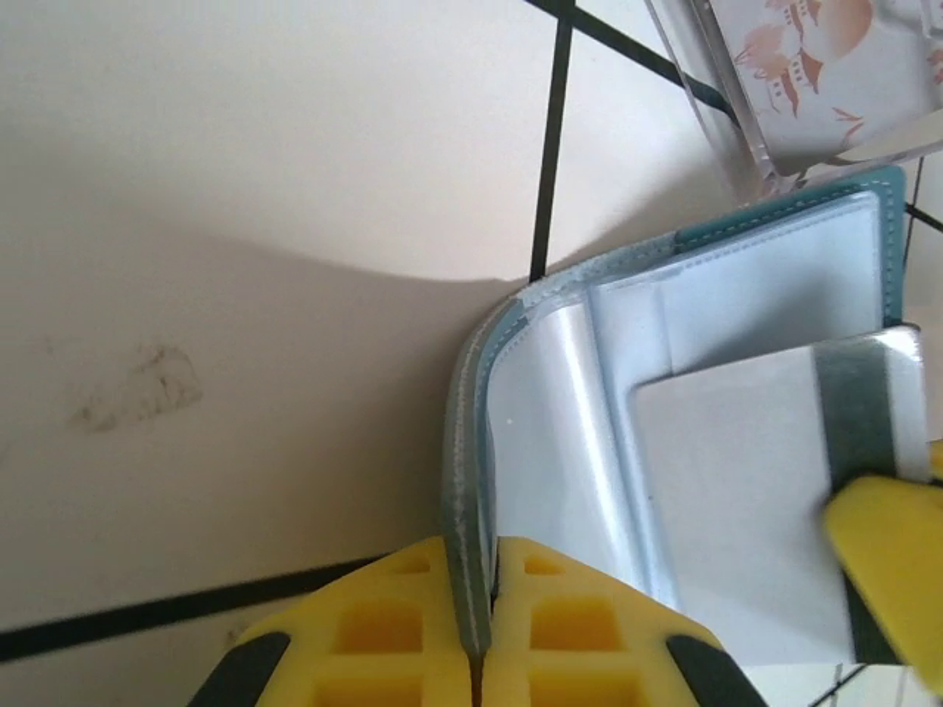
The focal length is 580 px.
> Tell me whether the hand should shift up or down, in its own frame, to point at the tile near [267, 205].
up
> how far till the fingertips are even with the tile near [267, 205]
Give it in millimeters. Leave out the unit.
11
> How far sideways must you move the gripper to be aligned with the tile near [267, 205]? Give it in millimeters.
left 29
